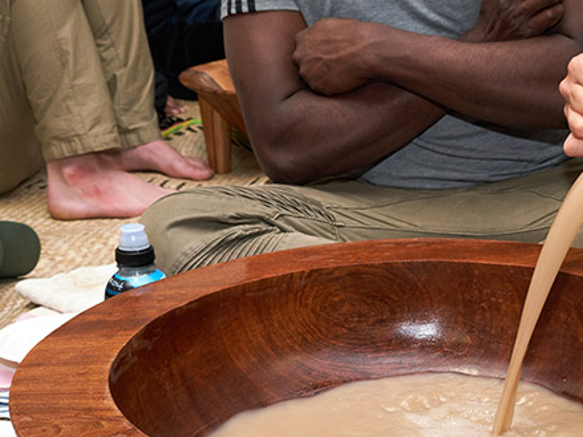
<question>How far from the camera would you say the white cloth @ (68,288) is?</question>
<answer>about 209.8cm</answer>
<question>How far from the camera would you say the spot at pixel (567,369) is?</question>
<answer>about 155.7cm</answer>
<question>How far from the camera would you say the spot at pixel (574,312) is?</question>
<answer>about 153.6cm</answer>
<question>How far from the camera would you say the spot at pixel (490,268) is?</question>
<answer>about 155.2cm</answer>
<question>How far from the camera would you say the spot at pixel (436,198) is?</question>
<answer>about 198.8cm</answer>
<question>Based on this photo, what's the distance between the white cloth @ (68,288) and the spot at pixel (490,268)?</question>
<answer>about 76.2cm</answer>
